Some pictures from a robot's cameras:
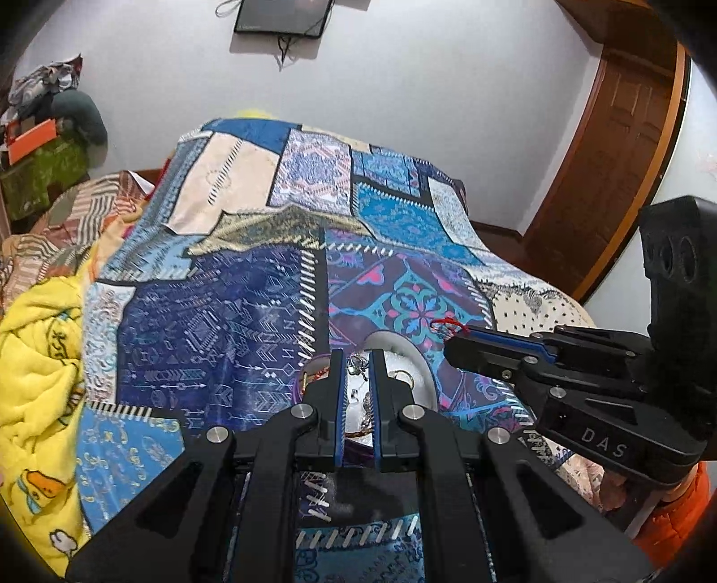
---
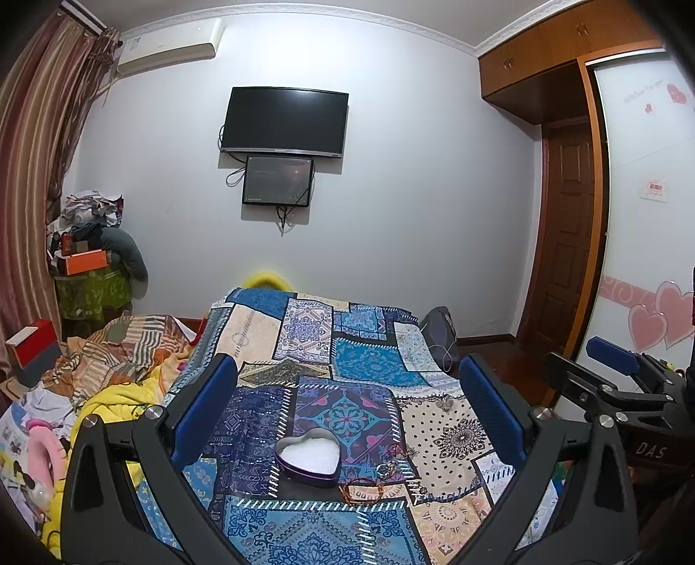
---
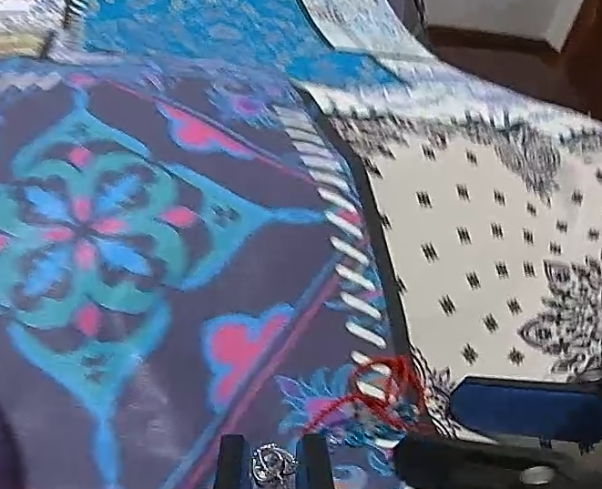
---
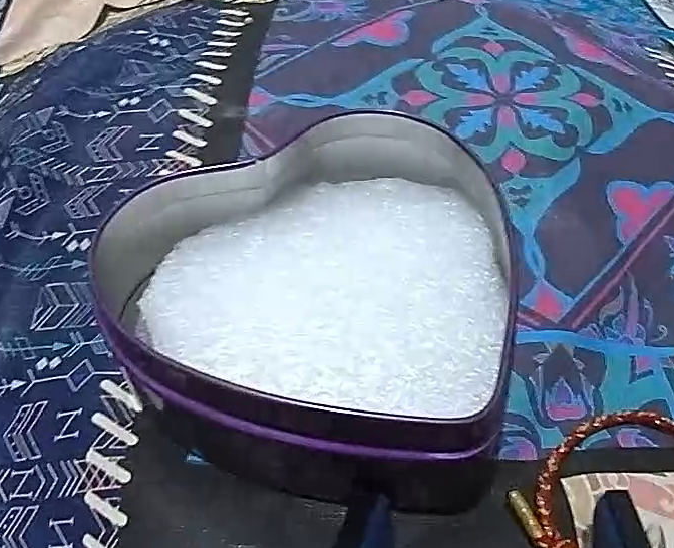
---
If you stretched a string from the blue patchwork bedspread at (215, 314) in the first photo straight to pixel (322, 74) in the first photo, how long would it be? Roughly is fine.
1325 mm

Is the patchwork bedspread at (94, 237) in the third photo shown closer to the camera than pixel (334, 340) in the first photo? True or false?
true

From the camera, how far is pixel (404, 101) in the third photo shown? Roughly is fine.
326 mm

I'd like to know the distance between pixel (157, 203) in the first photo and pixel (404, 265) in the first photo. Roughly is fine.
420 mm

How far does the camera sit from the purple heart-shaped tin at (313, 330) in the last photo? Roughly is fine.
130 mm

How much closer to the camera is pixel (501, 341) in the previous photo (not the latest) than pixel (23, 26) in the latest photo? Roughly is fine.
191 mm

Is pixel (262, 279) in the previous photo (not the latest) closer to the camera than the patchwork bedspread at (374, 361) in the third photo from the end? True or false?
true

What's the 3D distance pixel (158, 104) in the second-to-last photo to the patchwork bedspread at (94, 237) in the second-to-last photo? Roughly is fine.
75 mm

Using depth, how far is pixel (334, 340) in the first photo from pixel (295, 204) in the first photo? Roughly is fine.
324 mm

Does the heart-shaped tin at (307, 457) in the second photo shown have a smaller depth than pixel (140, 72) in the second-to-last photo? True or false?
false

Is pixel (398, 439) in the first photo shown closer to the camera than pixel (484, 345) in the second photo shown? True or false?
true

